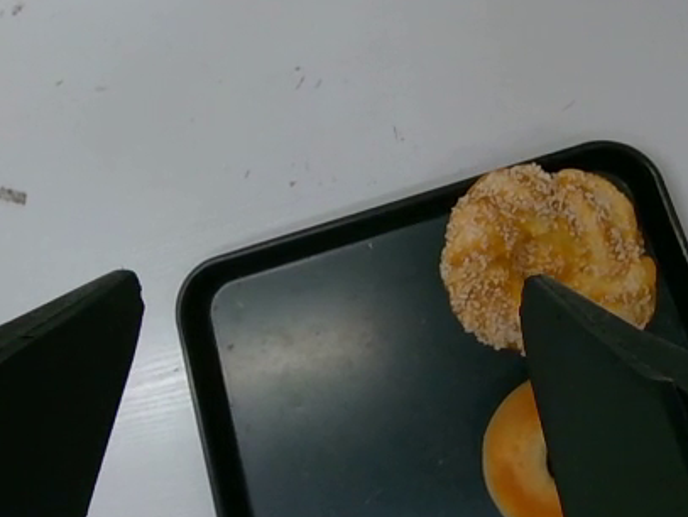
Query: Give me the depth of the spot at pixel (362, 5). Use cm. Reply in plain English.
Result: The depth of the spot at pixel (362, 5) is 49.7 cm.
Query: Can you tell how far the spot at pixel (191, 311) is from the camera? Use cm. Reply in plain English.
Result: The distance from the camera to the spot at pixel (191, 311) is 48.5 cm.
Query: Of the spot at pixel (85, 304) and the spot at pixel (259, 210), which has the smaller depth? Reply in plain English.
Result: In the comparison between the spot at pixel (85, 304) and the spot at pixel (259, 210), the closer to the camera is the spot at pixel (85, 304).
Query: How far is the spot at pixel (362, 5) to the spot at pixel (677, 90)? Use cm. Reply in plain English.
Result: The vector from the spot at pixel (362, 5) to the spot at pixel (677, 90) has a length of 23.6 cm.
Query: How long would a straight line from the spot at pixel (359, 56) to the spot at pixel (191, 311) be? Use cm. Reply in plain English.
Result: The straight-line distance between the spot at pixel (359, 56) and the spot at pixel (191, 311) is 22.7 cm.
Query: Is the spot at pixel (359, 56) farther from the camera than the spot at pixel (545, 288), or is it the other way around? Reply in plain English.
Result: For the spot at pixel (359, 56) versus the spot at pixel (545, 288), the deeper object is the spot at pixel (359, 56).
